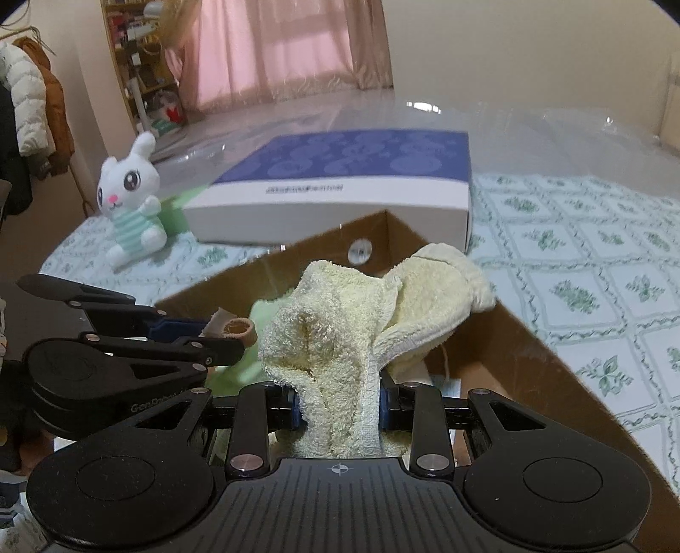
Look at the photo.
What depth would a depth sensor at the camera report for the cream terry towel seen at (340,336)? Use a full sentence.
=> The cream terry towel seen at (340,336) sits about 4.2 inches away.
Which of pixel (238,209) and pixel (564,258) is the camera farther from? Tell me briefly.
=> Pixel (238,209) lies farther out.
Which is more close to camera, pixel (209,528) or pixel (480,333)? Tell me briefly.
=> Pixel (209,528) is in front.
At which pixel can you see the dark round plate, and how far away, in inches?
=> I can't spot any dark round plate.
